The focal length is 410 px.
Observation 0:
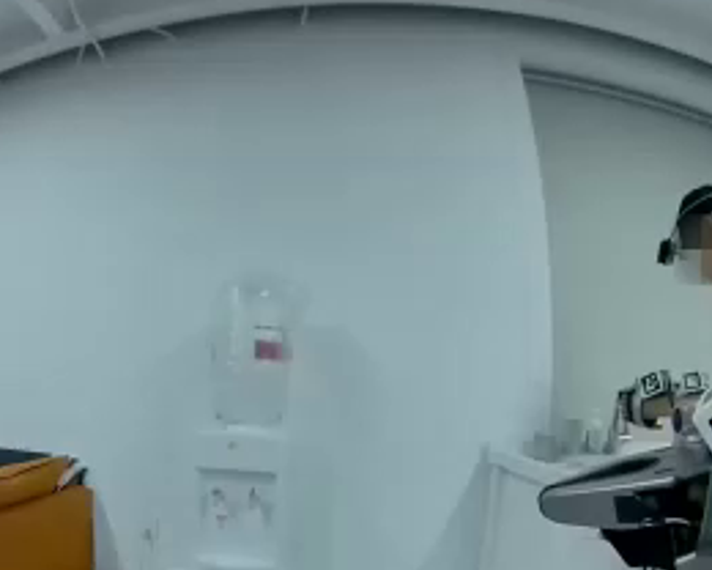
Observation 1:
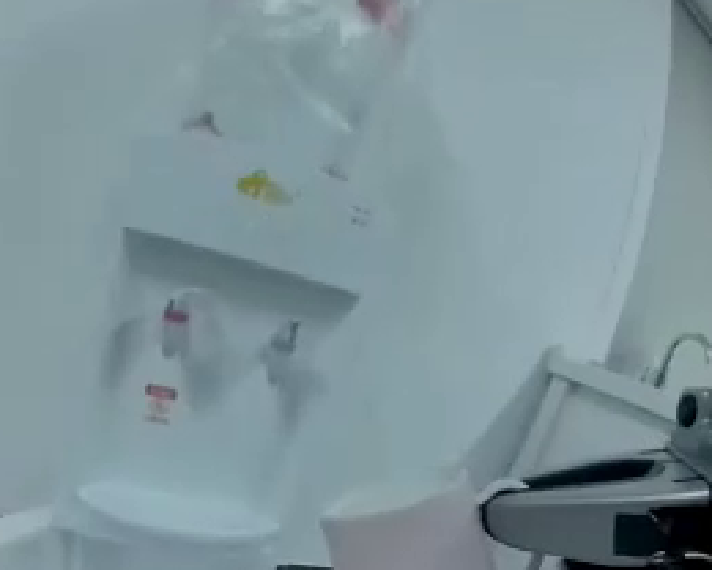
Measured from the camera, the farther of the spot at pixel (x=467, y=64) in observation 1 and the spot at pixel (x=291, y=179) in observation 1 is the spot at pixel (x=467, y=64) in observation 1.
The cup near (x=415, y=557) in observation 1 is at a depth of 18 cm.
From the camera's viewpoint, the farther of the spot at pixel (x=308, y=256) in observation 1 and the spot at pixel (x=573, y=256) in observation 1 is the spot at pixel (x=573, y=256) in observation 1.
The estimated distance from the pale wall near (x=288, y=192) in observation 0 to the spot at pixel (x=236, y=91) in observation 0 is 59 cm.
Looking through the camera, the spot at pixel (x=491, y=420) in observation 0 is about 149 cm away.
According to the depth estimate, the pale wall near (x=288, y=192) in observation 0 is 169 cm from the camera.
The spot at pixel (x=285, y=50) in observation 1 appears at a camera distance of 47 cm.
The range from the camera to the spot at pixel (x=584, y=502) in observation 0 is 26 cm.
